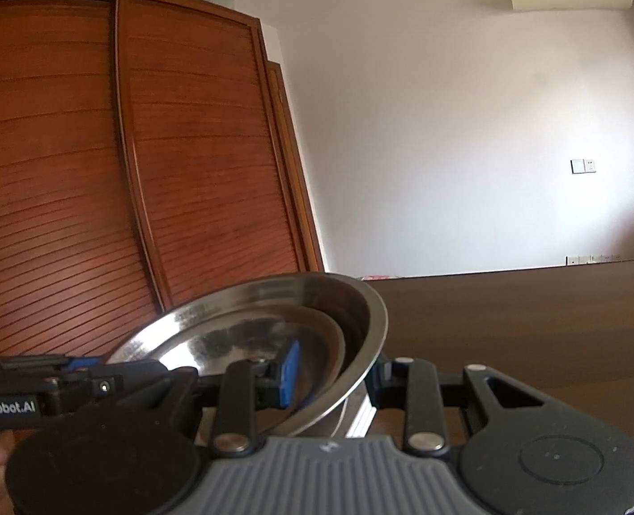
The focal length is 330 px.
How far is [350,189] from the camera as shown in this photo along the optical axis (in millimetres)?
2285

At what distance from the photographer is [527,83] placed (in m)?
1.445

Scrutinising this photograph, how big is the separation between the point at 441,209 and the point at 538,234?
0.645m

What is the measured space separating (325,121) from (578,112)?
5.588 ft

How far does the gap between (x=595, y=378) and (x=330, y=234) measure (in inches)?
92.14

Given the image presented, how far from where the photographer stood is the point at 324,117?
2229mm

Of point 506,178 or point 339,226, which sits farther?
point 339,226

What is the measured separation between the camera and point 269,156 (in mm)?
1348

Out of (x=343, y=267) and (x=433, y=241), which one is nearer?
(x=433, y=241)

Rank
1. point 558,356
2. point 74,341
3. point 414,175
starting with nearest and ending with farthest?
point 558,356
point 74,341
point 414,175

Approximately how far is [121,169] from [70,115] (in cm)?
24.8

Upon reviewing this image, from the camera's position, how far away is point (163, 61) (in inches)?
35.22

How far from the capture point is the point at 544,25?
4.057ft

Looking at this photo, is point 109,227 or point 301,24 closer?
point 109,227

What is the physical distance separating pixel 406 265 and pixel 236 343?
2127 millimetres

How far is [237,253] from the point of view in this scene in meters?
1.179

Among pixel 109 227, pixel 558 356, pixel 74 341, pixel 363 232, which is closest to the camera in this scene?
pixel 558 356

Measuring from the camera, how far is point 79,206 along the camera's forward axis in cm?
72.4

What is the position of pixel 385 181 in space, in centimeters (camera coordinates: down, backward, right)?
(-50.9, -212.6, 45.3)

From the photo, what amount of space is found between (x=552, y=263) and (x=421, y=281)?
177.6 centimetres

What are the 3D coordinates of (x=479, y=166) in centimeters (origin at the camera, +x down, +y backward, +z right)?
(-56.1, -177.0, 97.0)

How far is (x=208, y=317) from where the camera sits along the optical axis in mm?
208

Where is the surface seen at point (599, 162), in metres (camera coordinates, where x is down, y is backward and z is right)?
(-0.577, -1.326, 1.619)
